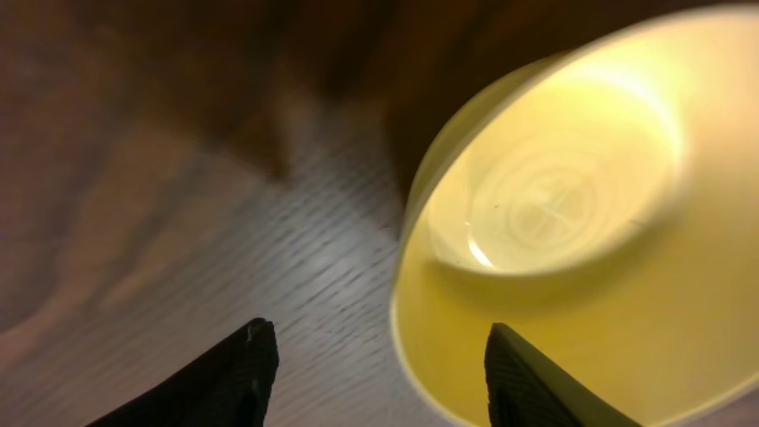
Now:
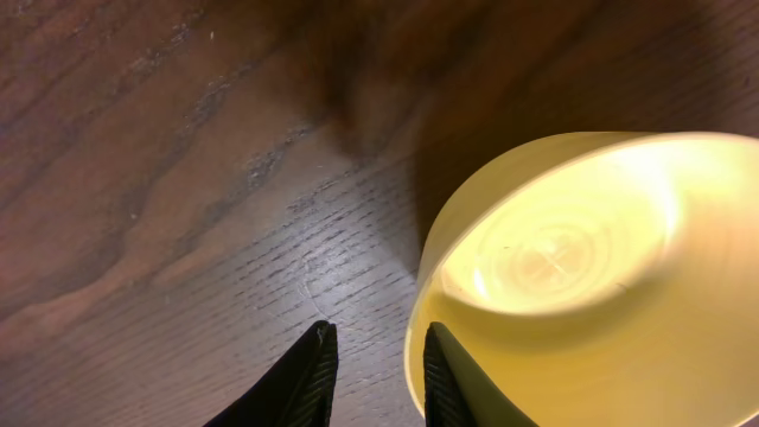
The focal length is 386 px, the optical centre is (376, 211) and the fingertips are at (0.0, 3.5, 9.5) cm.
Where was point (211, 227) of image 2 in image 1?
[148, 243]
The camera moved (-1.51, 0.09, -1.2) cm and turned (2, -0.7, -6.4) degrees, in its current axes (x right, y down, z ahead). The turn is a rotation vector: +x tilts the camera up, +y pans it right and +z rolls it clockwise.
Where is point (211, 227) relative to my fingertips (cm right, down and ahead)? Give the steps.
In image 1: (148, 243)
Lens distortion: small
Corrected for the turn = (148, 243) rotated by (-2, 0.7, 6.4) degrees = (151, 231)
Disparity in x = 151 - 211 = -60 px
Pixels from centre = 151 - 376 = -225 px
Depth = (focal length · move right - pixels from centre · move ahead) / disparity = (386 · (-1.51) - (-225) · (-1.2)) / (-60) = (-582.86 - 270) / (-60) = -852.86 / (-60) = 14.2 cm
Right of the camera = (x - centre x) · depth / focal length = (211 - 376) · 14.2 / 386 = -6.1 cm
Down from the camera = (y - centre y) · depth / focal length = (227 - 211) · 14.2 / 386 = 0.6 cm
From the fingertips = (right, down, depth) - fingertips = (-6.1, 0.6, 14.2) - (0.0, 3.5, 9.5) = (-6.1, -2.9, 4.7) cm
Between the fingers? no
